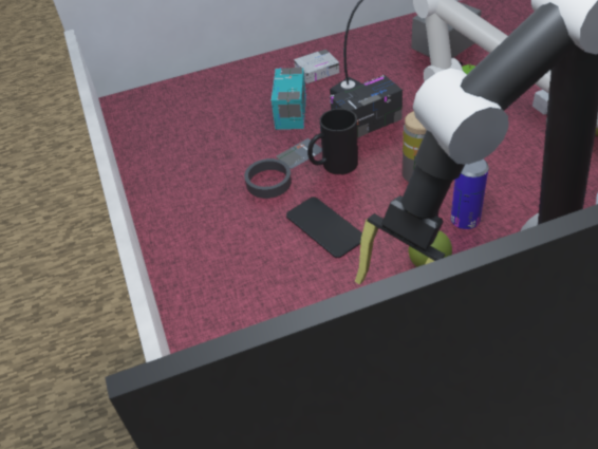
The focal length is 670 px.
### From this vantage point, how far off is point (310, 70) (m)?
1.55 metres

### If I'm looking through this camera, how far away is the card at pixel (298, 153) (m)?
1.38 metres

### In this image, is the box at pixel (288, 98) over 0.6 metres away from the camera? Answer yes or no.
Yes

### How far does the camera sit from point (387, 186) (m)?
1.29 metres

